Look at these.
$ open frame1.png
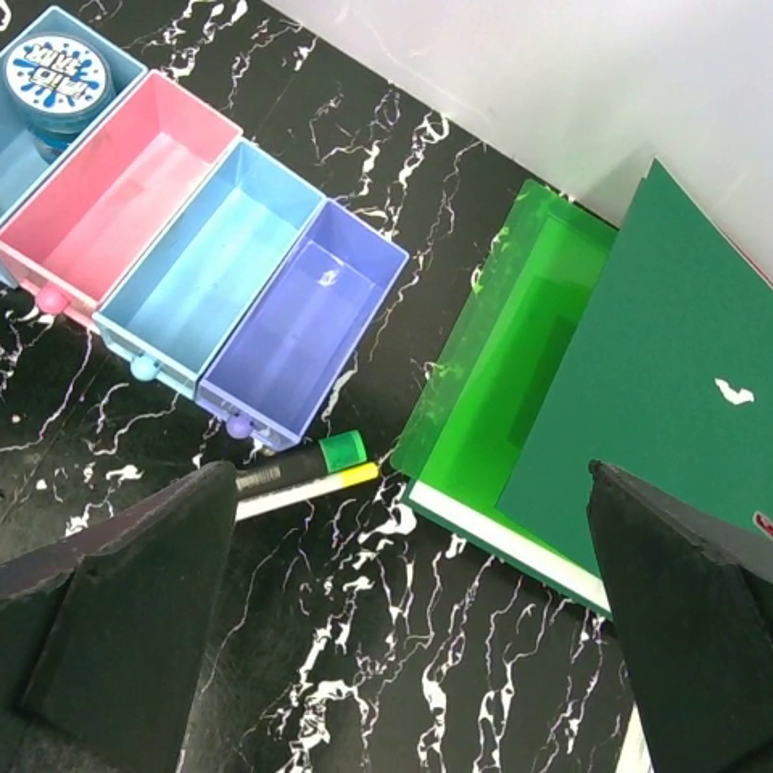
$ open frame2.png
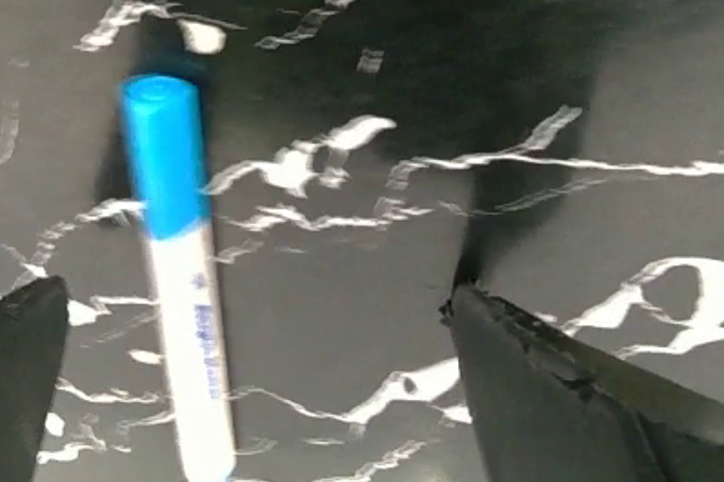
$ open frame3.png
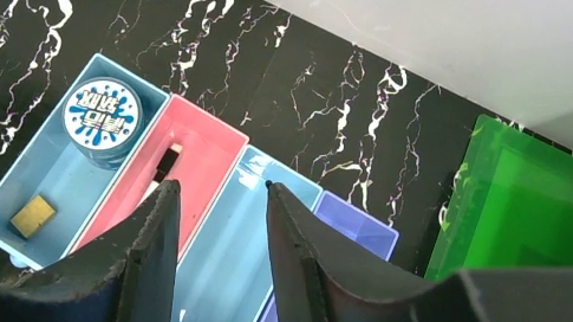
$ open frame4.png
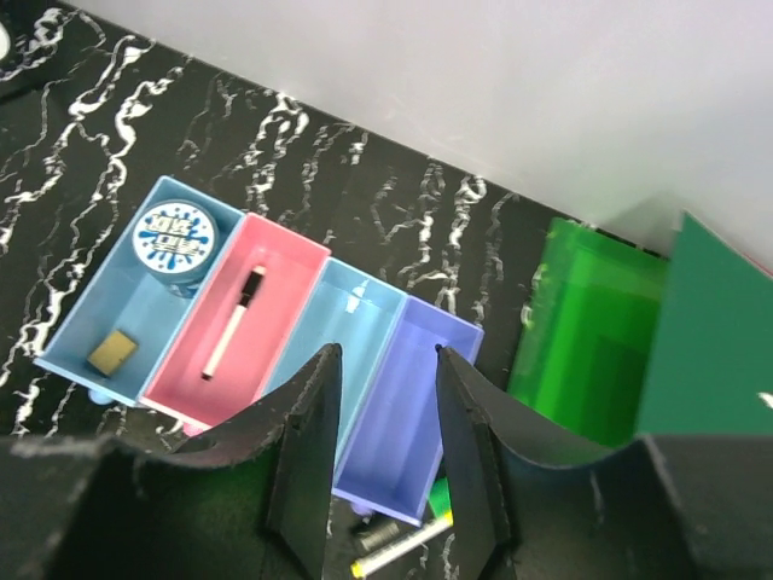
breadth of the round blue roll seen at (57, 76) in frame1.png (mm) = 66
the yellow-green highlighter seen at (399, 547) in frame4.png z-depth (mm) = 416
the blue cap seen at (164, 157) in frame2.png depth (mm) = 133
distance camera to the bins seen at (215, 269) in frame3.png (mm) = 422
